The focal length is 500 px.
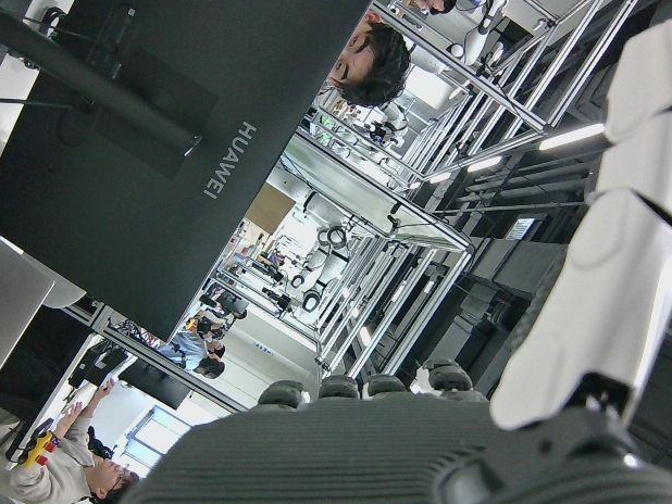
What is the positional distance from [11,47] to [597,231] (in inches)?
24.70

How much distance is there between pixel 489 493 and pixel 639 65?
0.572 ft

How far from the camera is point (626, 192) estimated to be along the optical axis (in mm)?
167

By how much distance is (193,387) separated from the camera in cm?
211.3

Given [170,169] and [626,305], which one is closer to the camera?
[626,305]

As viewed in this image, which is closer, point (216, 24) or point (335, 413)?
point (335, 413)

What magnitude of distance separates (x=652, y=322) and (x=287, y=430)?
0.386 ft

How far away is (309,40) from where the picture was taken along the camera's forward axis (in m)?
0.62

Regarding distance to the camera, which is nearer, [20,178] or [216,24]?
[216,24]

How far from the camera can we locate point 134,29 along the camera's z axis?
63.3cm

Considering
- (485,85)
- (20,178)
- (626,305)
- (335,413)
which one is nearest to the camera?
(626,305)

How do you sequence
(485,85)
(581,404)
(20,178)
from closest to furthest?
(581,404)
(20,178)
(485,85)

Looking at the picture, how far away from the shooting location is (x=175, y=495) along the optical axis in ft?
0.40

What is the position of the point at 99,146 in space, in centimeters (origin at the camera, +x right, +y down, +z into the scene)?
(-30.7, -13.8, 65.8)

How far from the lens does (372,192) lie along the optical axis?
2301mm

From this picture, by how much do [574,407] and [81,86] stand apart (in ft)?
2.02

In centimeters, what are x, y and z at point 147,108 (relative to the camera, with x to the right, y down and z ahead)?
(-21.3, -16.2, 57.2)

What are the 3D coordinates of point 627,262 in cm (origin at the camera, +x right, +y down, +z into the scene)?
(9.0, 0.3, 15.5)

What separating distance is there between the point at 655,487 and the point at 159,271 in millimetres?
646

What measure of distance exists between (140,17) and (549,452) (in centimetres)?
69.4

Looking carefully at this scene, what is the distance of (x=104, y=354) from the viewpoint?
2.25 meters

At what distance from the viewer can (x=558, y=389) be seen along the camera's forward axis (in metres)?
0.09

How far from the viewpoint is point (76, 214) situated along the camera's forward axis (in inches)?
26.77
